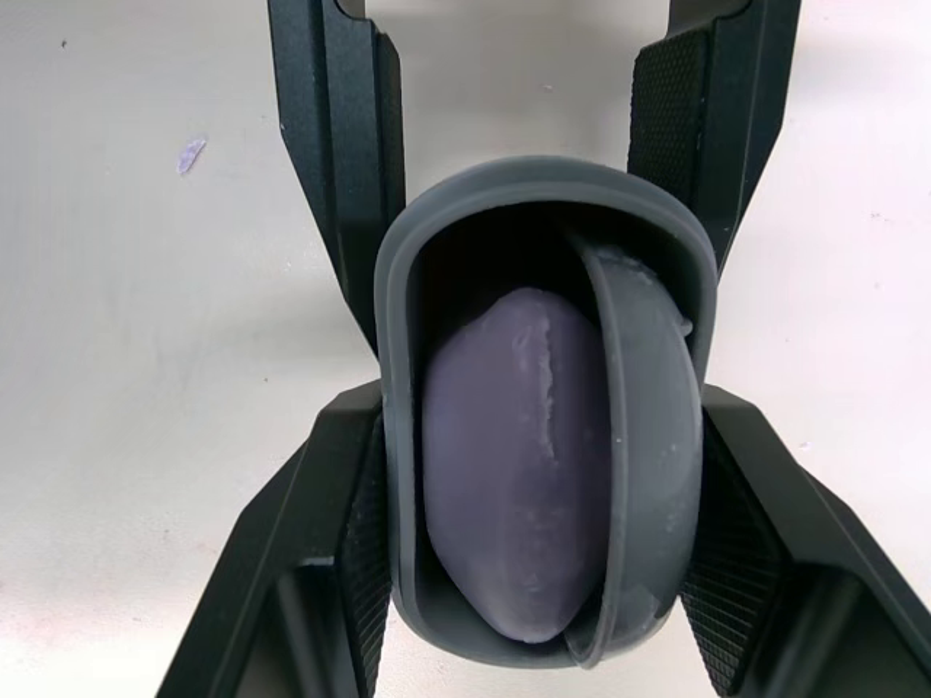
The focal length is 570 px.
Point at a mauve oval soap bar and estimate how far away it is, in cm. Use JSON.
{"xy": [515, 391], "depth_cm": 5.9}
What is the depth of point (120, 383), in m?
0.143
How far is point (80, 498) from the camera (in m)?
0.143
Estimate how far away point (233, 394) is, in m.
0.146
